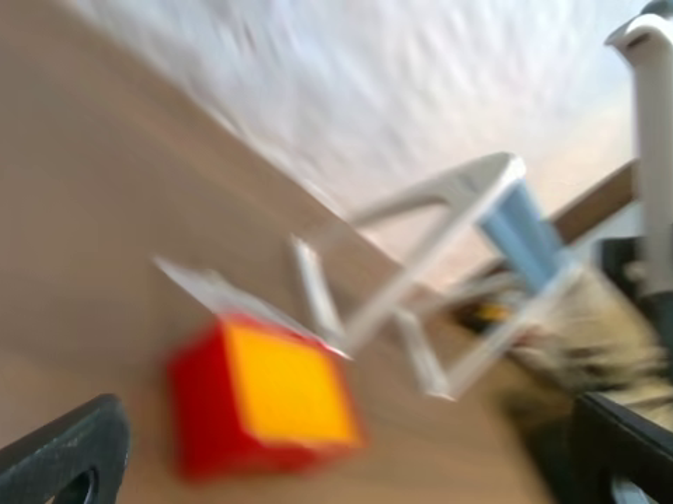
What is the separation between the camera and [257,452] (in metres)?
0.26

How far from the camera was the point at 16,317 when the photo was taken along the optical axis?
24.1cm

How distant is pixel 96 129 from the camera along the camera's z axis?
392mm

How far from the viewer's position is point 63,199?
31.6 cm

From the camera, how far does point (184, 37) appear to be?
545mm

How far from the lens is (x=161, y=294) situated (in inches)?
13.36

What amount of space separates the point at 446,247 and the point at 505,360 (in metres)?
0.94

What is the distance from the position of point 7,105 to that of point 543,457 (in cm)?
106.0

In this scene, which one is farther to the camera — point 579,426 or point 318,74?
point 318,74

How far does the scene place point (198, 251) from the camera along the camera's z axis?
412mm

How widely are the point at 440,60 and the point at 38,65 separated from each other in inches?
20.89

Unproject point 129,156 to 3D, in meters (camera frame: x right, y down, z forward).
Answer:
(-0.187, -0.087, 0.410)

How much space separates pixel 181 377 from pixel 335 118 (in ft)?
1.66

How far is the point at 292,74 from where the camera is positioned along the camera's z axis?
62.6cm

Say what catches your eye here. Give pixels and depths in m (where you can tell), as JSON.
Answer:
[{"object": "stand", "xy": [525, 235], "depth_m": 0.542}, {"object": "red tip box", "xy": [267, 398], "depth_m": 0.280}, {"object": "pipette", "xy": [666, 154]}]

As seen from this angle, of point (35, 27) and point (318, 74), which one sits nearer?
point (35, 27)

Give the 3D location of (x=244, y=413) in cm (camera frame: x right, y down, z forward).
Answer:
(-5.2, 9.2, 25.8)
